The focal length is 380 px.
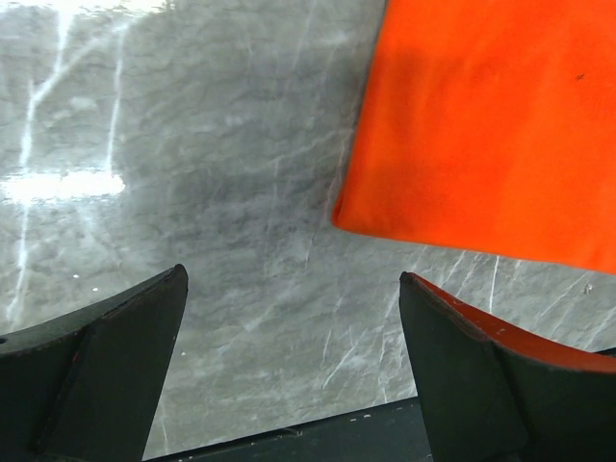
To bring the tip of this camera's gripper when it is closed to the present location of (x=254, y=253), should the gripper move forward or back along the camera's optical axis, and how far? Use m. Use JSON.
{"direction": "forward", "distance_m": 0.049}

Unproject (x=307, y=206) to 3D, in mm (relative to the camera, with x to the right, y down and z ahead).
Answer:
(0, -14, 195)

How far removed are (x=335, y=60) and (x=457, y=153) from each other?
0.257ft

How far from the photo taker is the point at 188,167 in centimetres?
17.1

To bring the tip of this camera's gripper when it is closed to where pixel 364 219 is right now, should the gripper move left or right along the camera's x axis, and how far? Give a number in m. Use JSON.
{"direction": "right", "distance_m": 0.035}

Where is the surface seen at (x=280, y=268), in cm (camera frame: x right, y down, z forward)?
(-1.4, 1.9, 20.6)

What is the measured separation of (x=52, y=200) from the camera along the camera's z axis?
16.1cm

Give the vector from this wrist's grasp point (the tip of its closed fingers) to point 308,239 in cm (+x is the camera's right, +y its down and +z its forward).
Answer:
(0.7, -1.5, 5.4)

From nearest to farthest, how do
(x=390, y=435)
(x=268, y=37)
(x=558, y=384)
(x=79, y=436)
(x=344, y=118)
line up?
(x=558, y=384), (x=79, y=436), (x=268, y=37), (x=344, y=118), (x=390, y=435)

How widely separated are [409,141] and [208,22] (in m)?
0.104

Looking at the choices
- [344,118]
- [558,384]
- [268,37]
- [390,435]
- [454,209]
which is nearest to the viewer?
[558,384]

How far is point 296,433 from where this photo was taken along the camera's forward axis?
0.867 feet

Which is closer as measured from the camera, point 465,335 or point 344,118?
point 465,335

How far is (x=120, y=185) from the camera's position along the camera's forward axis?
16.6 cm

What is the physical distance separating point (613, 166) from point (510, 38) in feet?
0.368

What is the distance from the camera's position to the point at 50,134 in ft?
0.495

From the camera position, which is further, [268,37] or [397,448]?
[397,448]

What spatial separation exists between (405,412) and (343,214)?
0.184 m

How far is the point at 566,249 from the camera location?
23.4 cm

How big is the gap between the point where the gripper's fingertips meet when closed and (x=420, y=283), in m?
0.049

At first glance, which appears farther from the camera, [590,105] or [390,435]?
[390,435]

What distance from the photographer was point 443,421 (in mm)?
101

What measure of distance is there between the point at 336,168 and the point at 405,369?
0.528ft

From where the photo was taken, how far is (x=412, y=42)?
168 mm

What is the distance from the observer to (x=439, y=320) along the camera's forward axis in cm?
10.4

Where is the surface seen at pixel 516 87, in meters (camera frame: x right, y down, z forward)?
(0.103, -0.072, 0.183)

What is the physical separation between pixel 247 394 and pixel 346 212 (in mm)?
135
